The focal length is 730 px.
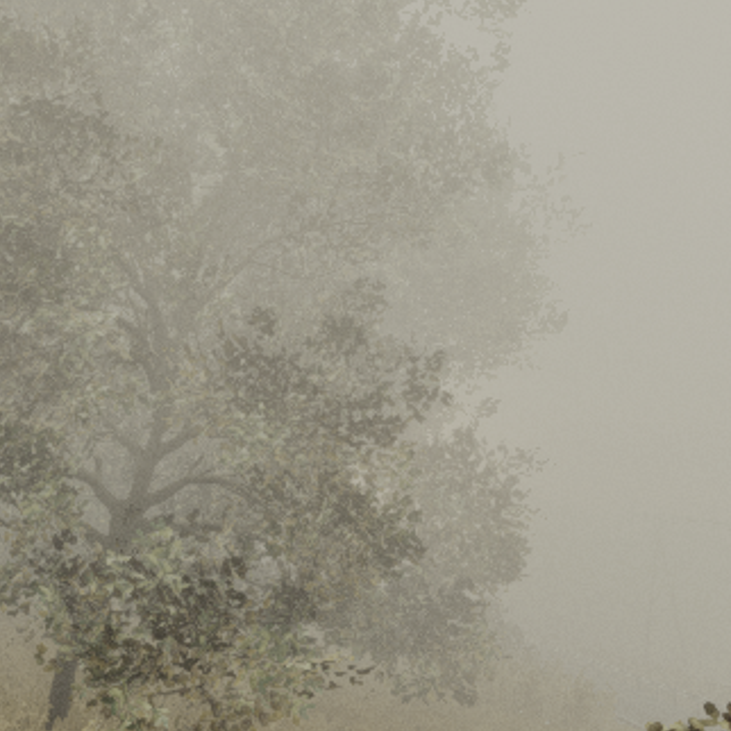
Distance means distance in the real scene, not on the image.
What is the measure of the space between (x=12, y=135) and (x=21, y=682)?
1204 cm

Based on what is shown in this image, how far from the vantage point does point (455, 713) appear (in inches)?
896

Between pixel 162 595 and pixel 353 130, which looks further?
pixel 353 130

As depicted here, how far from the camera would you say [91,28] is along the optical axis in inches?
485

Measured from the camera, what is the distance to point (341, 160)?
44.7 feet

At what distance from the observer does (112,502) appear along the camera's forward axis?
575 inches

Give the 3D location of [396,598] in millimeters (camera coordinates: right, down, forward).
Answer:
(894, 6009, 19427)

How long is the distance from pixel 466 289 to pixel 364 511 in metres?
12.0

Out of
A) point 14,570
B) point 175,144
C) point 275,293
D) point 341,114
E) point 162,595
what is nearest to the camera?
point 162,595

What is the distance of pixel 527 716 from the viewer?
2432 centimetres

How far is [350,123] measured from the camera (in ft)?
42.7

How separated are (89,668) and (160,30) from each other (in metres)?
10.5

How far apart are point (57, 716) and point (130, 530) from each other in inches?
128

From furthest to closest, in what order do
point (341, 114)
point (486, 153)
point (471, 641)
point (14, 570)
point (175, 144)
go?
point (471, 641) → point (486, 153) → point (175, 144) → point (341, 114) → point (14, 570)

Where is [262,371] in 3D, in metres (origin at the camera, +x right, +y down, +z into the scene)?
(-1.54, 0.03, 11.38)

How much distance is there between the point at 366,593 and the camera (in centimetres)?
1710

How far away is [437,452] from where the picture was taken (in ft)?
66.8

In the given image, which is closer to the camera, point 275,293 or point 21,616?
point 275,293

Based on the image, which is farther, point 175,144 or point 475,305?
point 475,305

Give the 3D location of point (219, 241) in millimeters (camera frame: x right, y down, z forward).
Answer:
(-3313, -2941, 16941)

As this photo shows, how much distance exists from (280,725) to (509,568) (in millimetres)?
8044

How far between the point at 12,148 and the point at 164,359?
545 centimetres

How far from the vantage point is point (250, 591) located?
556 inches
